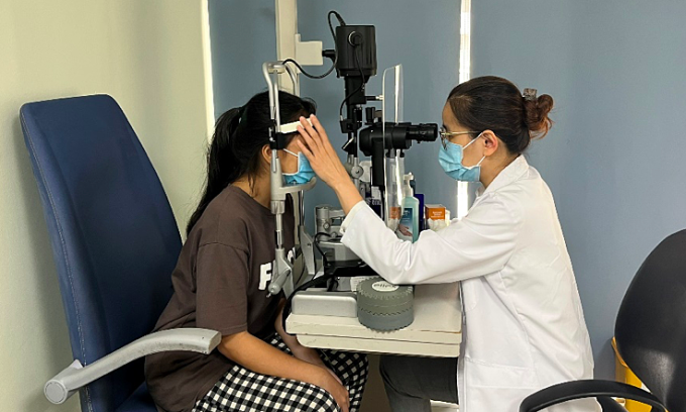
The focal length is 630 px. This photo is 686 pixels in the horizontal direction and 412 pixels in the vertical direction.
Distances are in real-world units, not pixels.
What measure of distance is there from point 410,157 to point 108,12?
109 cm

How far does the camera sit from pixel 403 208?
5.51ft

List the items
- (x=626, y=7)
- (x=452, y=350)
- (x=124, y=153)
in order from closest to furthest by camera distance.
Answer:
(x=452, y=350), (x=124, y=153), (x=626, y=7)

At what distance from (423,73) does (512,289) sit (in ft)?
3.36

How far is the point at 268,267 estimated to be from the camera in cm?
146

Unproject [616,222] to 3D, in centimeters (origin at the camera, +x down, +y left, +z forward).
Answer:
(6, -95, 220)

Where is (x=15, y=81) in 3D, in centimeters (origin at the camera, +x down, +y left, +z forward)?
(-26, 69, 133)

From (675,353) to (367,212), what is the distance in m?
0.66

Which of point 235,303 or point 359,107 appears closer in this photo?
point 235,303

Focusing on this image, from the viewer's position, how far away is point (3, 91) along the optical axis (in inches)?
50.9

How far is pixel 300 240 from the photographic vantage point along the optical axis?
65.8 inches

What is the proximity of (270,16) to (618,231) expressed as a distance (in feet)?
4.69

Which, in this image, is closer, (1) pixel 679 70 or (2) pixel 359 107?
(2) pixel 359 107

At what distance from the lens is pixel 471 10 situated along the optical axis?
6.93 ft

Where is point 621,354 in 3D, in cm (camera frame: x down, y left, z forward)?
(34, -63, 142)

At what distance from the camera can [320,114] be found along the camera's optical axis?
7.45ft

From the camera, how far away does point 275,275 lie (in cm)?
144

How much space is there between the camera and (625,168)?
2148mm

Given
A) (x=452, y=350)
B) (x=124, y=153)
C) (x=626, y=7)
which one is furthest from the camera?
(x=626, y=7)

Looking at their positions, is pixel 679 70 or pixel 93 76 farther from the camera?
pixel 679 70

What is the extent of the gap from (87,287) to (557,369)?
100cm

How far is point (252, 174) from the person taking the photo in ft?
4.87

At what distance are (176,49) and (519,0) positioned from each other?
1137 mm
